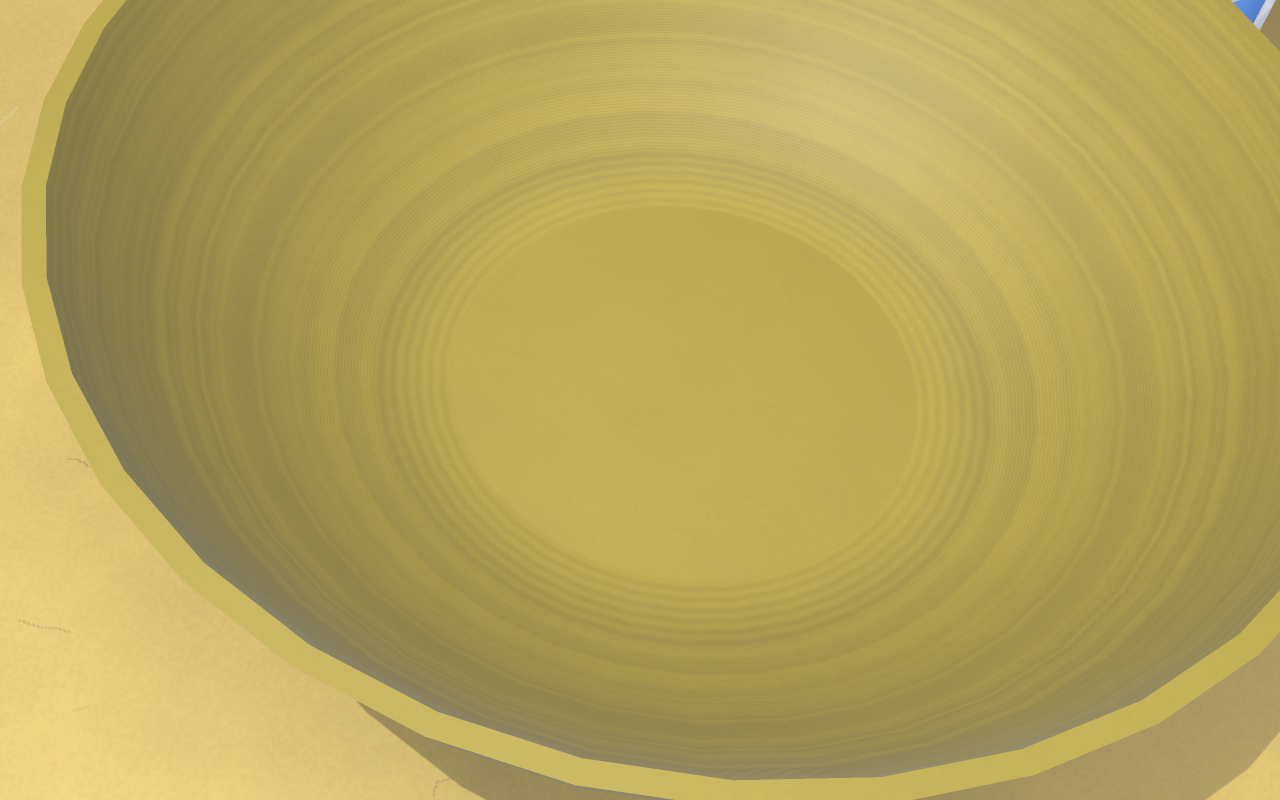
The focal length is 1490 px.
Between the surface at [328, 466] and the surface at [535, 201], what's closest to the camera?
the surface at [328, 466]
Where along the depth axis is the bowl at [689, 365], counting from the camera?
25.1 cm
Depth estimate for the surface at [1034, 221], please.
26.0 cm
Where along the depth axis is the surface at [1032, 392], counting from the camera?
24.6 cm
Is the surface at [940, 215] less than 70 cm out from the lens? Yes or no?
yes
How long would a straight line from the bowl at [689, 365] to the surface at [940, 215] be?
5.6 cm
